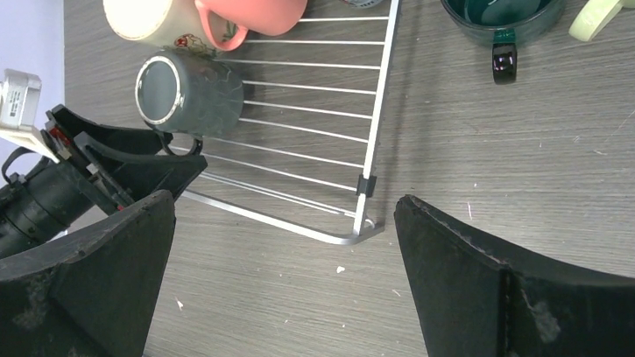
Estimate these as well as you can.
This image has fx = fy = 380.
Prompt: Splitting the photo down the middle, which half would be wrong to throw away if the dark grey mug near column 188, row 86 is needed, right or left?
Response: Left

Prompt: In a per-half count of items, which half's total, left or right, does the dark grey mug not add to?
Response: Right

